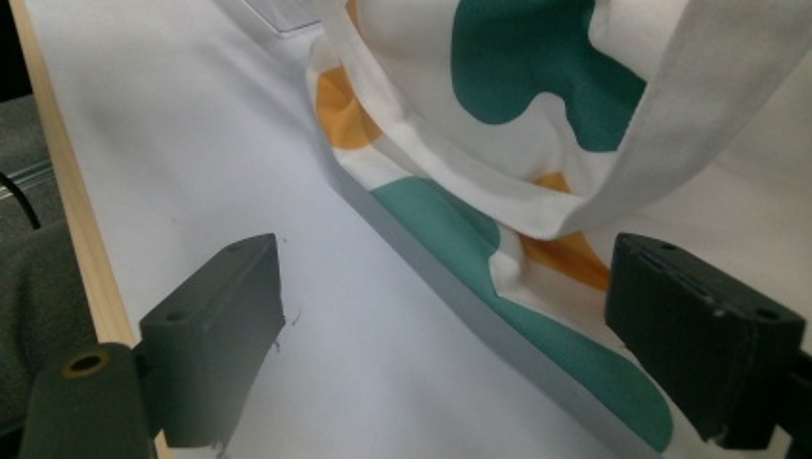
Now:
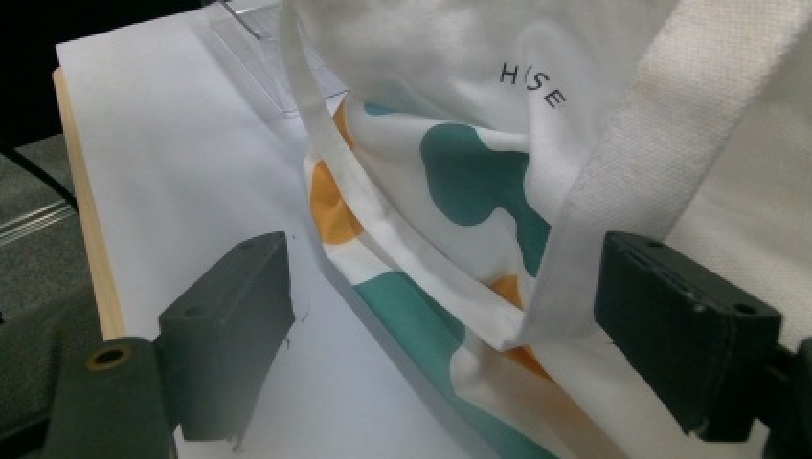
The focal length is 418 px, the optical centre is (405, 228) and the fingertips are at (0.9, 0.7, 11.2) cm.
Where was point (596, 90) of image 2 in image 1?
out of view
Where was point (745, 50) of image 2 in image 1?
out of view
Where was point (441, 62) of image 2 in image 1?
out of view
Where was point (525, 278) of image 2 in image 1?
[580, 161]
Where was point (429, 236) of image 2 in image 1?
[455, 139]
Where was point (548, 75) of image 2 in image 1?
out of view
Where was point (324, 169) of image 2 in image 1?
[331, 74]
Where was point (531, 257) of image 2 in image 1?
[594, 131]
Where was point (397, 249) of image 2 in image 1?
[419, 152]
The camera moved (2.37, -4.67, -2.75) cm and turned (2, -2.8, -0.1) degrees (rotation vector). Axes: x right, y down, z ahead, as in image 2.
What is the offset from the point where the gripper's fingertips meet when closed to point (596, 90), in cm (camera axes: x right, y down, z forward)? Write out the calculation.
In image 1: out of view, so can't triangulate
Estimated depth ≈ 15.5 cm
Right of the camera = (x - centre x) · depth / focal length = (596 - 405) · 15.5 / 418 = 7.1 cm
Down from the camera = (y - centre y) · depth / focal length = (90 - 228) · 15.5 / 418 = -5.1 cm
Offset = (right, down, depth) - fingertips = (7.1, -5.1, 15.5) - (0.9, 0.7, 11.2) = (6.2, -5.8, 4.3) cm
Would the fingertips close on that exact spot? no
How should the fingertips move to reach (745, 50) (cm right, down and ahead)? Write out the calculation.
In image 1: out of view, so can't triangulate
Estimated depth ≈ 8.7 cm
Right of the camera = (x - centre x) · depth / focal length = (745 - 405) · 8.7 / 418 = 7.1 cm
Down from the camera = (y - centre y) · depth / focal length = (50 - 228) · 8.7 / 418 = -3.7 cm
Offset = (right, down, depth) - fingertips = (7.1, -3.7, 8.7) - (0.9, 0.7, 11.2) = (6.2, -4.4, -2.5) cm
Would the fingertips close on that exact spot? no
